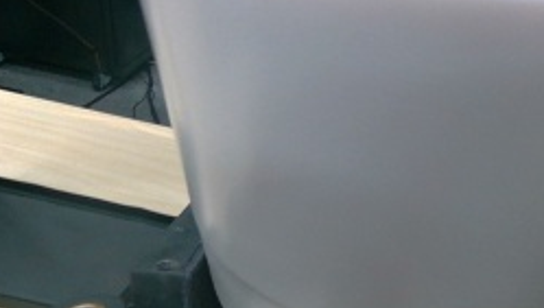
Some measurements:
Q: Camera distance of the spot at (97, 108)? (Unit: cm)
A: It's roughly 177.9 cm from the lens.
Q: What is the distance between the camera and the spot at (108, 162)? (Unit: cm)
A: Close to 41.8 cm.
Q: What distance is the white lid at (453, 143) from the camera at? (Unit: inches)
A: The camera is 1.6 in from the white lid at (453, 143).
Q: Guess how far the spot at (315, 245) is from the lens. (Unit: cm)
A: The camera is 5.5 cm from the spot at (315, 245).
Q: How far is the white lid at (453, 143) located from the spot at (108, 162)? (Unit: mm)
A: About 405 mm.
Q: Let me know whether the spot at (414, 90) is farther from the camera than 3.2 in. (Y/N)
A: N
